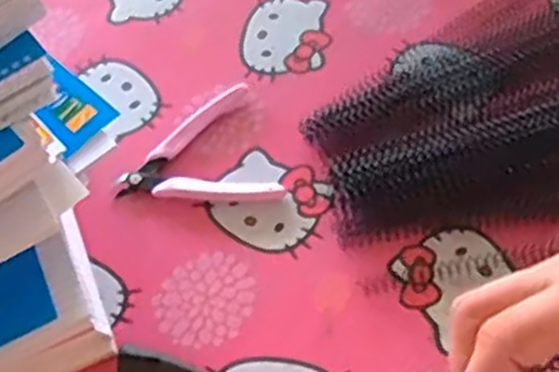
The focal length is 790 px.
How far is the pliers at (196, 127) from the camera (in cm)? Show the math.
Opposite edges: (116, 190), (287, 190)
Actual size parallel to the image plane ≈ 12.5 cm
Size in pixels = 287 − 116 = 171 px
Depth = focal length × actual size / size in pixels = 790 × 12.5 / 171 = 57.7 cm
